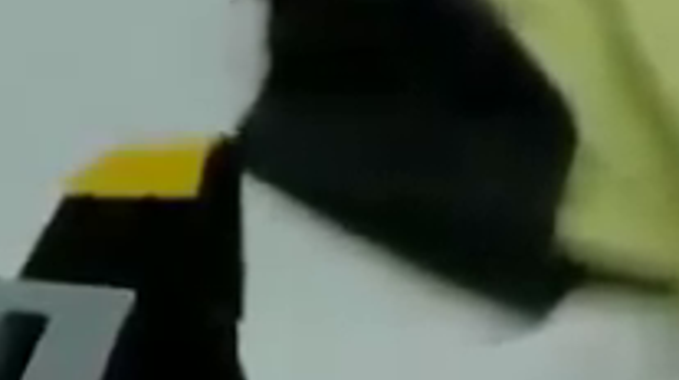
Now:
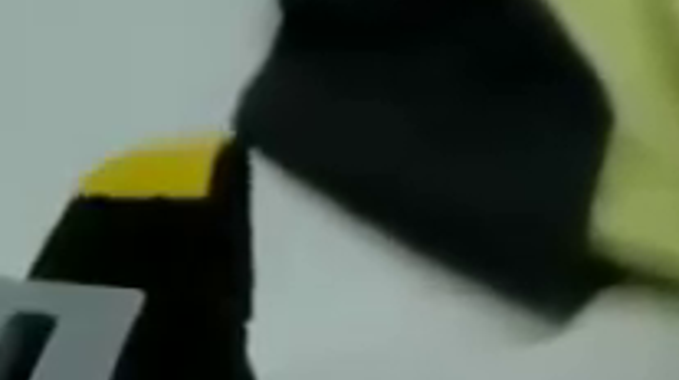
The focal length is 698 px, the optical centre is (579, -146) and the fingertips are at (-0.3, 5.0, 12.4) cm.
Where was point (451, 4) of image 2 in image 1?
[420, 37]
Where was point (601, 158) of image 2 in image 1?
[566, 171]
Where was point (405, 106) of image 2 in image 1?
[381, 131]
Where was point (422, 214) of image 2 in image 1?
[400, 225]
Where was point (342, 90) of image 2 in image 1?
[319, 114]
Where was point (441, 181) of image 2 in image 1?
[417, 196]
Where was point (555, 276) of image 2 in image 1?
[529, 279]
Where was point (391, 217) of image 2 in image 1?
[371, 229]
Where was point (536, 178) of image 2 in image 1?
[506, 190]
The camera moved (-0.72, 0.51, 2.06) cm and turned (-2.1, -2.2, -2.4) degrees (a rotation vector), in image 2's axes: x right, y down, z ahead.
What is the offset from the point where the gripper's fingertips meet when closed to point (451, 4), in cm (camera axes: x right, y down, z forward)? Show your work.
Match in image 1: (420, 37)
Lens distortion: small
Corrected for the turn = (420, 37) rotated by (2.1, 2.2, 2.4) degrees = (442, 2)
Disparity in x = 442 - 451 = -9 px, too small to triangulate
Estimated depth ≈ 22.7 cm
Right of the camera ≈ -4.3 cm
Down from the camera ≈ 5.0 cm
Offset = (right, down, depth) - fingertips = (-4.3, 5.0, 22.7) - (-0.3, 5.0, 12.4) = (-4.0, 0.0, 10.3) cm
Between the fingers? no
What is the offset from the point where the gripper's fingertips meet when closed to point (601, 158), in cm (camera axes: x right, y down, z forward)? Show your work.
Match in image 1: (566, 171)
Lens distortion: too large to triangulate
Estimated depth ≈ 19.3 cm
Right of the camera ≈ 0.7 cm
Down from the camera ≈ 9.0 cm
Offset = (right, down, depth) - fingertips = (0.7, 9.0, 19.3) - (-0.3, 5.0, 12.4) = (1.0, 4.0, 6.9) cm
Between the fingers? no
